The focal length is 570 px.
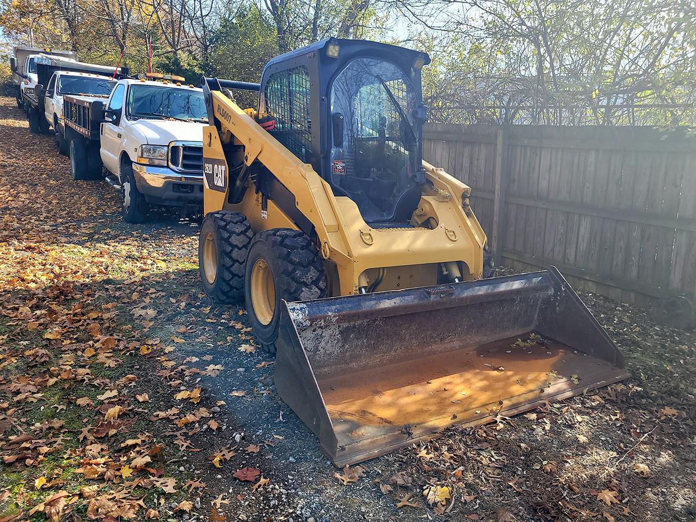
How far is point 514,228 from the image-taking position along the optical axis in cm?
823

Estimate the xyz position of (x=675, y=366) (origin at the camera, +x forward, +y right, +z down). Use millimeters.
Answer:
(5336, 3055, 982)

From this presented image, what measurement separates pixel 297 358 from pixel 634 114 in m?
5.95

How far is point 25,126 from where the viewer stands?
21.6 meters

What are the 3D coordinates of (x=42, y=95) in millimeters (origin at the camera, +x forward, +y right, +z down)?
(17562, -9395, -5067)

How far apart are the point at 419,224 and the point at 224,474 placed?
124 inches

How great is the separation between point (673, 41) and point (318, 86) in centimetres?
452

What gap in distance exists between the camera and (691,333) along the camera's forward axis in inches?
237

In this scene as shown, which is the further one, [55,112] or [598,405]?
[55,112]

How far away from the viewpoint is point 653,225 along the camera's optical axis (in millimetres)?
6410

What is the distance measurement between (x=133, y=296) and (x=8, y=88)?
104 feet

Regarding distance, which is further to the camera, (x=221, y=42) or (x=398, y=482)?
(x=221, y=42)

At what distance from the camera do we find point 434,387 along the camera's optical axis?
14.5 feet

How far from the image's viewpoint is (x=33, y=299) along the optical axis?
635 centimetres

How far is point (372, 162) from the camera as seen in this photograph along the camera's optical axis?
5559 mm

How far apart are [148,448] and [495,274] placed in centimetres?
555

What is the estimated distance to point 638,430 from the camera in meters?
4.20

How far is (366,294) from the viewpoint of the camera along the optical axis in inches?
175

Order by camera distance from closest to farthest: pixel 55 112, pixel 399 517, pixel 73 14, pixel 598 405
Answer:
pixel 399 517 → pixel 598 405 → pixel 55 112 → pixel 73 14

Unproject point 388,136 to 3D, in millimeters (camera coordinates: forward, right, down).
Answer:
(5648, 404, -1229)

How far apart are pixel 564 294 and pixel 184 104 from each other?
25.9ft

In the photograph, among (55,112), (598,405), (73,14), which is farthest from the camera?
(73,14)

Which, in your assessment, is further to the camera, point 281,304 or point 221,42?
point 221,42
